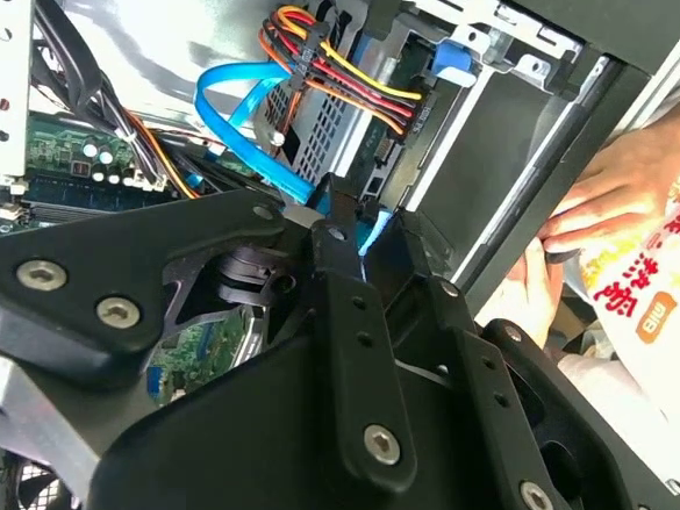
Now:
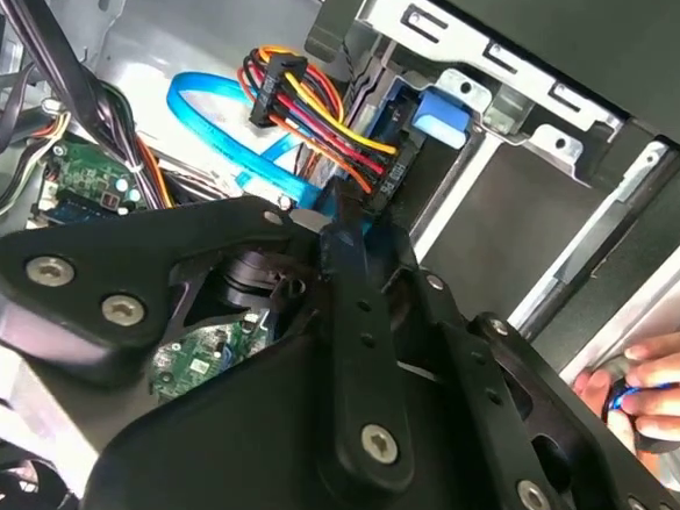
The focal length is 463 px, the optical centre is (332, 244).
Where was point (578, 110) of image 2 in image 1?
[554, 44]
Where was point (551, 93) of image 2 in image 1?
[538, 35]
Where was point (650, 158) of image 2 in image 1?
[597, 69]
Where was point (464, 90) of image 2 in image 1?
[471, 38]
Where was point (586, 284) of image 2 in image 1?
[555, 169]
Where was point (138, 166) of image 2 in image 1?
[132, 134]
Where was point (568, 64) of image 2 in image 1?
[553, 13]
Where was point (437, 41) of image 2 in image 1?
[462, 9]
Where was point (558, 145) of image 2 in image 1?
[534, 68]
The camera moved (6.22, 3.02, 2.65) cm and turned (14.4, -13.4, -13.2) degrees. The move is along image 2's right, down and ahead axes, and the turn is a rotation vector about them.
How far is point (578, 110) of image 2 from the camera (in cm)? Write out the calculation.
Same point in image 1: (554, 44)
Lens distortion: small
Without the rotation = (554, 44) rotated by (-14.4, 13.4, 13.2) degrees = (718, 222)
Shift in x = 718 - 578 = 140 px
Pixels from centre = 718 - 332 = 386 px
Depth = (focal length * move right - pixels from centre * move ahead) / shift = (463 * 6.22 - 386 * 2.65) / 140 = (2879.86 - 1022.9) / 140 = 1856.96 / 140 = 13.3 cm
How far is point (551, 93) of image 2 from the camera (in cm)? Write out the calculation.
Same point in image 1: (538, 35)
Lens distortion: small
Without the rotation = (538, 35) rotated by (-14.4, 13.4, 13.2) degrees = (699, 210)
Shift in x = 699 - 551 = 148 px
Pixels from centre = 699 - 332 = 367 px
Depth = (focal length * move right - pixels from centre * move ahead) / shift = (463 * 6.22 - 367 * 2.65) / 148 = (2879.86 - 972.55) / 148 = 1907.31 / 148 = 12.9 cm
